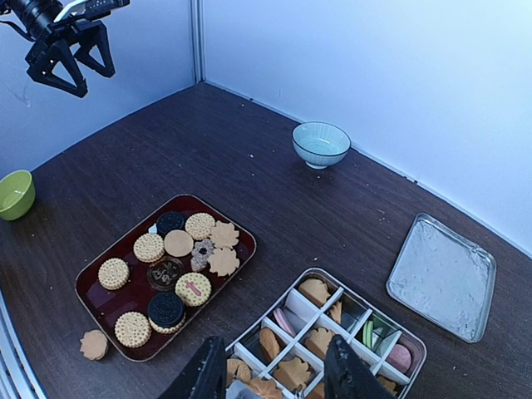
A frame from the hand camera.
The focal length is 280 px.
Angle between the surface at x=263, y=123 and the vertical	90 degrees
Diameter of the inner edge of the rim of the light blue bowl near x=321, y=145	104 mm
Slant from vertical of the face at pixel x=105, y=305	89 degrees
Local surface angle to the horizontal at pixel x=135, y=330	1 degree
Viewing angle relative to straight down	43 degrees
